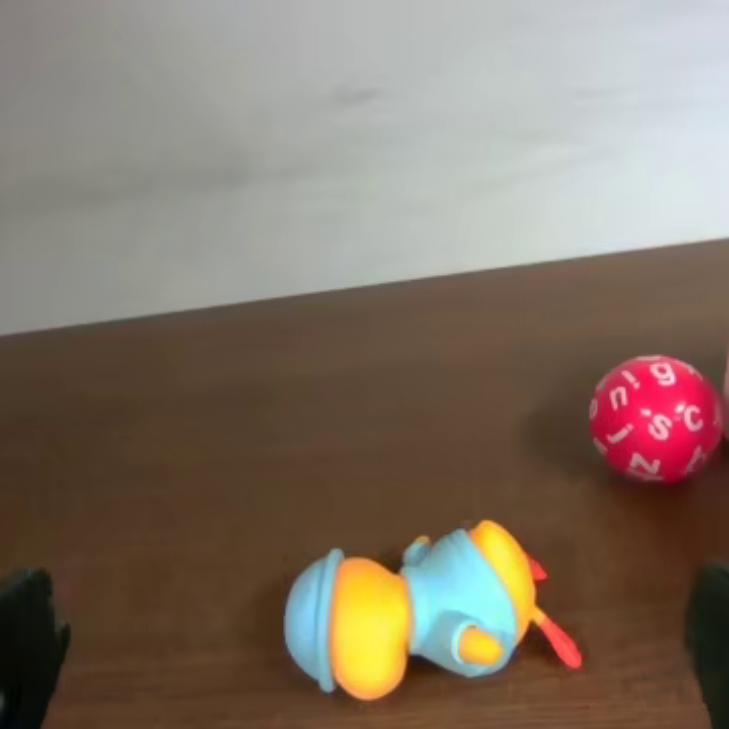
Fingertips to the red numbered ball at pixel 655,403: how far, in mm? A rough figure will do. Spell it out. two hundred sixty-one millimetres
What's the z-distance of the duck toy at pixel 448,610 from the camera, in mm? A rough figure will do. Spell it out. two hundred forty-nine millimetres
Looking at the gripper, is the duck toy at pixel 448,610 off to its left or its right? right
